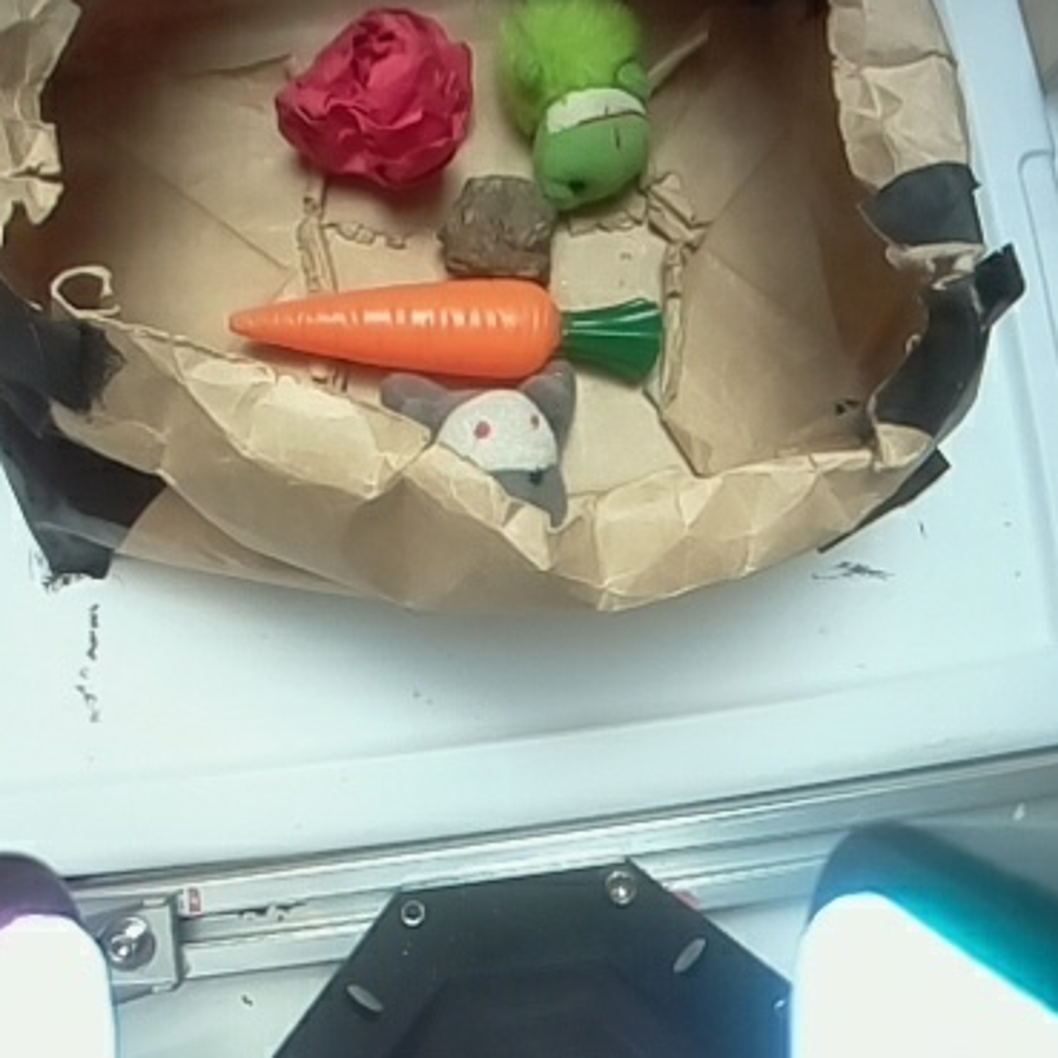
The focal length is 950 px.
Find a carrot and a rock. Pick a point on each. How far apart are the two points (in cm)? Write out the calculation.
Carrot: at (414, 325), depth ≈ 27.6 cm
Rock: at (497, 230), depth ≈ 27.9 cm
Difference in the image plane ≈ 3.8 cm
Depth difference = 27.9 - 27.6 = 0.3 cm
Straight-line distance = √(difference in the image plane² + depth difference²) = √(3.8² + 0.3²) = 3.8 cm
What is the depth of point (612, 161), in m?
0.281
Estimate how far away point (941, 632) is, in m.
0.289
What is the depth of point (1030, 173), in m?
0.298
